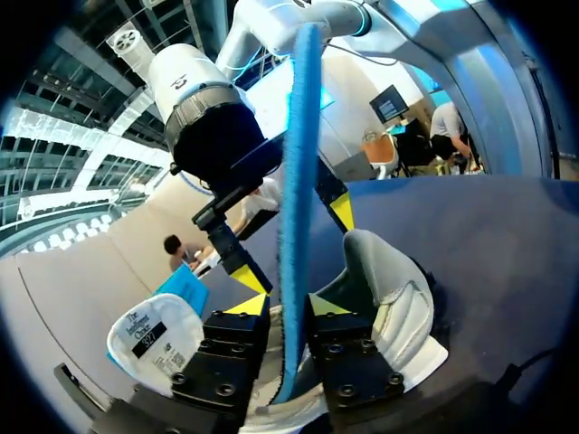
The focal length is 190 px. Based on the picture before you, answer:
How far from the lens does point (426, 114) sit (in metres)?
1.769

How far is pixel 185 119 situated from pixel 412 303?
16.9cm

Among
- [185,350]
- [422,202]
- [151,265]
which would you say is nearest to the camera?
[185,350]

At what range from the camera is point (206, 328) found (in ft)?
0.239

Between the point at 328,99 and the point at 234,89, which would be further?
the point at 328,99

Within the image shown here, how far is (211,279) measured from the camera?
0.767m

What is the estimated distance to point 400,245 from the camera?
23.3 cm

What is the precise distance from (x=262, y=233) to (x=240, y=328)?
30.64 inches

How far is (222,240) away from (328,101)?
188.6 centimetres

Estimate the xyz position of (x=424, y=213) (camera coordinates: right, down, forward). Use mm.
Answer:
(210, -12, 240)

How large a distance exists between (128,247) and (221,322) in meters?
2.667

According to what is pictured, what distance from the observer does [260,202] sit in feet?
6.102

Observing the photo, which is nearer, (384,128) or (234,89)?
(234,89)

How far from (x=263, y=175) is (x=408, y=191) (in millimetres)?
302

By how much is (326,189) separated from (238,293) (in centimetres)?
40.5

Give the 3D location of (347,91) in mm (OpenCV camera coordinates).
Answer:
(784, -1703, 2005)

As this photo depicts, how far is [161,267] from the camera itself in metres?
2.069

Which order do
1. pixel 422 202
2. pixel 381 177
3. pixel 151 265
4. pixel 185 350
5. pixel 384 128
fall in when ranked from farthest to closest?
pixel 384 128, pixel 151 265, pixel 381 177, pixel 422 202, pixel 185 350

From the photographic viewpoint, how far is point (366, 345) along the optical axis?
0.205 feet

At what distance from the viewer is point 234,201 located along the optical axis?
0.570 ft

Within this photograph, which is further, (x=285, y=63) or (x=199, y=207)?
(x=199, y=207)

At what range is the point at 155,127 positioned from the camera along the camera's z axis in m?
3.946

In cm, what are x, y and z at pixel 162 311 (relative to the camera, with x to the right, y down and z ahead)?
(-9.5, 6.8, 11.0)
